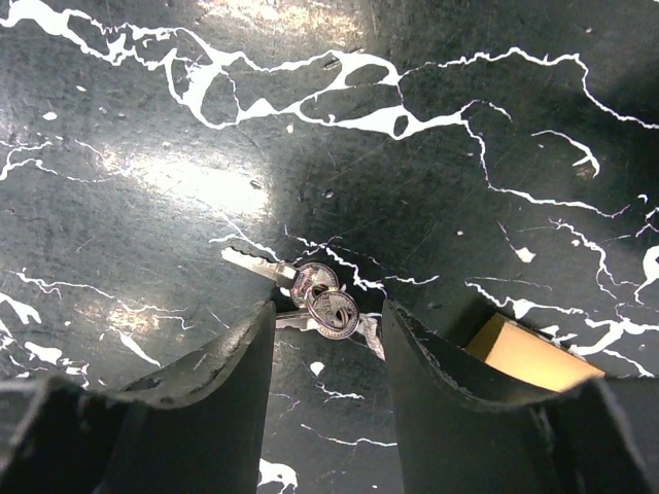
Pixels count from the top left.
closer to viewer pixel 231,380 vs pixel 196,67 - Pixel 231,380.
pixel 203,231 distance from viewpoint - 5.8 inches.
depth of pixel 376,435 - 6.7 inches.
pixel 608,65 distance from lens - 5.1 inches.
